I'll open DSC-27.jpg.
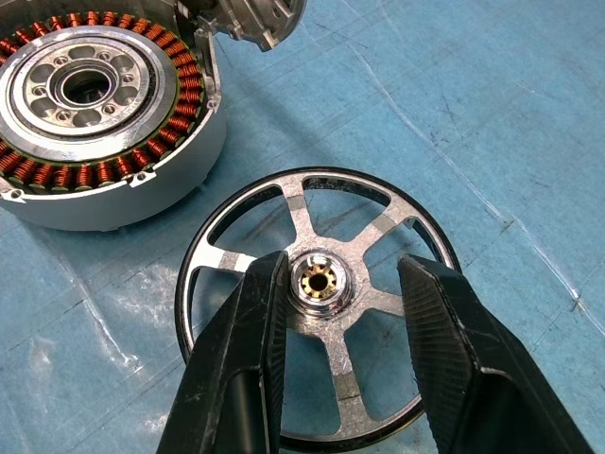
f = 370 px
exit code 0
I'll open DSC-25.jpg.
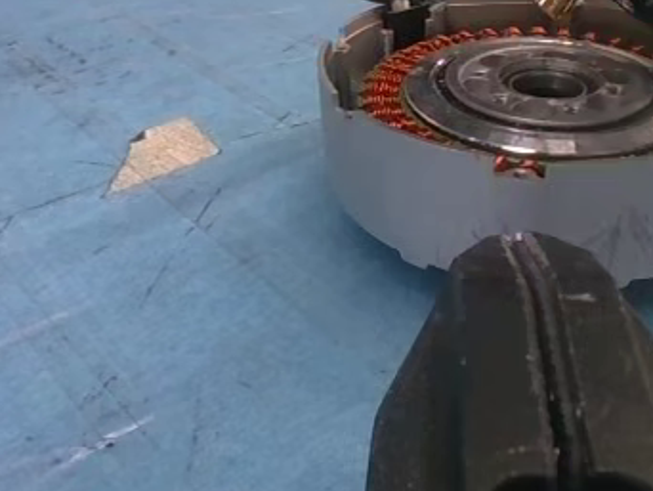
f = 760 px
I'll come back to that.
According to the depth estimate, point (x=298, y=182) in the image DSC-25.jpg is 177 mm from the camera.
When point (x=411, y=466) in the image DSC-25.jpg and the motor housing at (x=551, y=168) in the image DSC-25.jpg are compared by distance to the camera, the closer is point (x=411, y=466) in the image DSC-25.jpg.
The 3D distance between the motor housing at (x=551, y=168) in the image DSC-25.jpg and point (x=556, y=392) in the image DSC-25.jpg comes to 61 mm.
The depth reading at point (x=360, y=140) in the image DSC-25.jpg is 136 mm.
